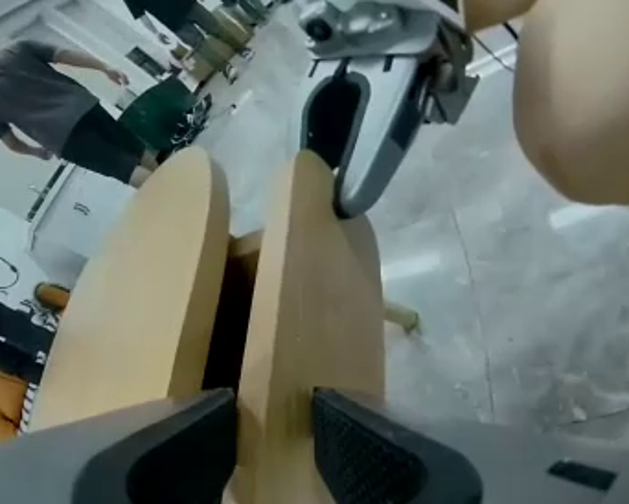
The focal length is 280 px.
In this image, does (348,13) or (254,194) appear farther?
(254,194)

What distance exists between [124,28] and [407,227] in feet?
16.61

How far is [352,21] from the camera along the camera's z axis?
0.504ft

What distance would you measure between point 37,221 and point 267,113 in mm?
1707

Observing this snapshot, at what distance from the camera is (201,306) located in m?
0.13

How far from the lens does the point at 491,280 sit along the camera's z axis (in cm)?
46.3

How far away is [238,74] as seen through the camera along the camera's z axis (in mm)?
2605

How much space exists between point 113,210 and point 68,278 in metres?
0.69

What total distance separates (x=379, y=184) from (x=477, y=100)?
0.71 meters

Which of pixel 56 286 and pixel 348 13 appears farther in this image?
pixel 56 286

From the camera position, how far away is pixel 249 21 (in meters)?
3.38

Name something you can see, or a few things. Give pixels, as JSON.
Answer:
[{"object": "board", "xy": [289, 287]}]

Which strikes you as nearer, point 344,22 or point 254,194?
point 344,22

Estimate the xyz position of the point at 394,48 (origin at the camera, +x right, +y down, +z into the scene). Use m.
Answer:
(0.052, -0.123, 0.148)

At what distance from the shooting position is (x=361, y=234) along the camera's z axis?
0.21 meters

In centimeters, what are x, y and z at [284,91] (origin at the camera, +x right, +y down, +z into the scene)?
(-16.6, -101.4, 159.9)

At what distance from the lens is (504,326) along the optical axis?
420 millimetres

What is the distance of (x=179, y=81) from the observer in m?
2.59
